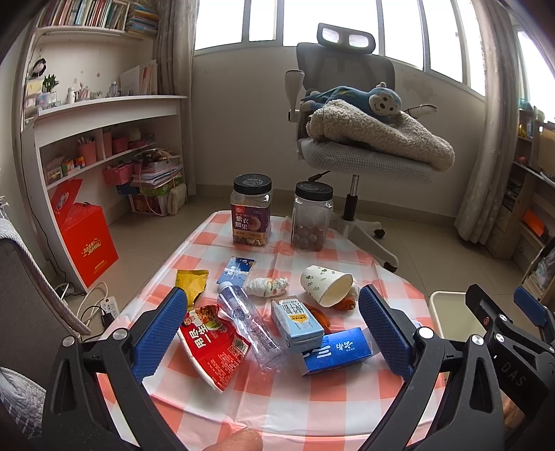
How far is point (x=244, y=119) from where the picture was taken? Approx. 48.6 inches
What depth would a depth sensor at the camera report for the tissue wad near (x=265, y=286)? Approx. 15.6 inches
Give the depth of the red snack bag near (x=215, y=350) relative to the camera. Approx. 10.4 inches
I want to know how far the yellow wrapper near (x=190, y=282) is from the camera. Approx. 15.9 inches
Depth to the blue box near (x=336, y=350), please. Approx. 10.5 inches
Tell me the distance between the pale milk carton near (x=298, y=324) and the checked table near (x=312, y=398). Approx. 4.7 inches
In this picture, how far from the camera is the tipped paper cup near (x=326, y=283)? Approx. 14.0 inches
